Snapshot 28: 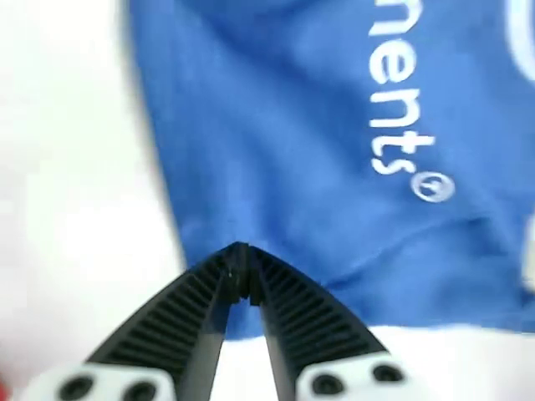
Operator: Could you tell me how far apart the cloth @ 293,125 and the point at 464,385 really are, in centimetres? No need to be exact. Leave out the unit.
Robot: 16
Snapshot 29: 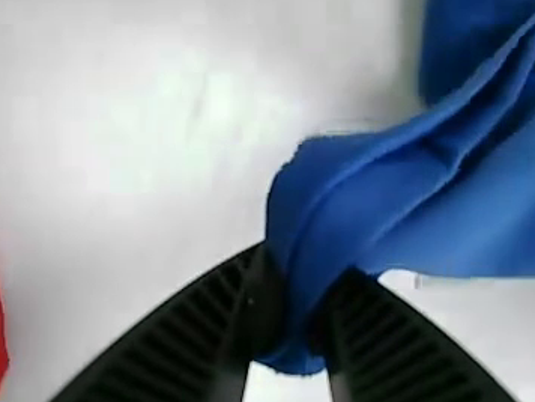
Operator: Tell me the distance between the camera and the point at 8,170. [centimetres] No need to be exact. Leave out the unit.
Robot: 27
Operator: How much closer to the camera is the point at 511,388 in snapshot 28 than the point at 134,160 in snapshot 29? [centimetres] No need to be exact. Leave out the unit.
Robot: 8
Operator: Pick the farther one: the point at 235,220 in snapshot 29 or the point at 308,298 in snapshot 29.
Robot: point at 235,220 in snapshot 29
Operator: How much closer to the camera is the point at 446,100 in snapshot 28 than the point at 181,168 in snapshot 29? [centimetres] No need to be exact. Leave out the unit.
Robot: 13
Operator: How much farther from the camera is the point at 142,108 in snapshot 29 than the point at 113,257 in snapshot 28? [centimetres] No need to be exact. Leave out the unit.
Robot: 10
